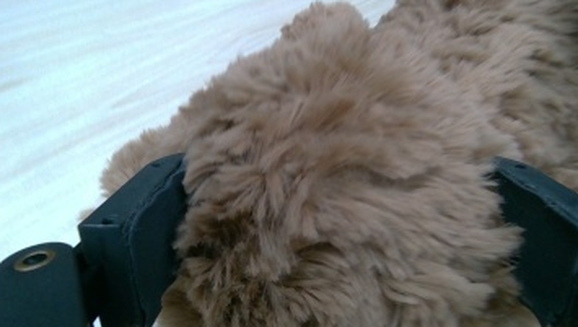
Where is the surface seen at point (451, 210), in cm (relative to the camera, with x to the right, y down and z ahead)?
(3.6, 1.0, 7.6)

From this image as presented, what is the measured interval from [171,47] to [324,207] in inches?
9.40

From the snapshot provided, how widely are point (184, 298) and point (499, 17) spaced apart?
5.93 inches

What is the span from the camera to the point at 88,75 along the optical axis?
0.25 m

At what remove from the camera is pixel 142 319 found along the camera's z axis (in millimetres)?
69

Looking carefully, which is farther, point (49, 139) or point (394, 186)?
point (49, 139)

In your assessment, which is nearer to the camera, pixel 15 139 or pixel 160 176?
pixel 160 176

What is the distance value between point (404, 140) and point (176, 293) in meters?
0.06

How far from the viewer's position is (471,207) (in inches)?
3.04

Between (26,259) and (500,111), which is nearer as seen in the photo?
(26,259)

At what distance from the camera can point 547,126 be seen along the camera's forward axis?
0.339ft

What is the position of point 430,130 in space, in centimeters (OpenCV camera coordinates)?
(3.4, -0.8, 8.3)

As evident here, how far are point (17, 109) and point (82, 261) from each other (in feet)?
0.72

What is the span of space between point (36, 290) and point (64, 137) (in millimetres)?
194

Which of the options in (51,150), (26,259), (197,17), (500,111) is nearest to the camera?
(26,259)

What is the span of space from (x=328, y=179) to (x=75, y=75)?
0.24 metres

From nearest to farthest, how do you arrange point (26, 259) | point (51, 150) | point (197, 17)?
point (26, 259)
point (51, 150)
point (197, 17)

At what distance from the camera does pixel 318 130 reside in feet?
0.27

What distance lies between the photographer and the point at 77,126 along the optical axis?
0.22 m

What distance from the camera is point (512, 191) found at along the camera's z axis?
0.247 ft

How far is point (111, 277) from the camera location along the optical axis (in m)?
0.07

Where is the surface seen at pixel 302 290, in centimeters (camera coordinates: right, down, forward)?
(0.3, 2.6, 7.2)

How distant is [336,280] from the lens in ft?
0.23
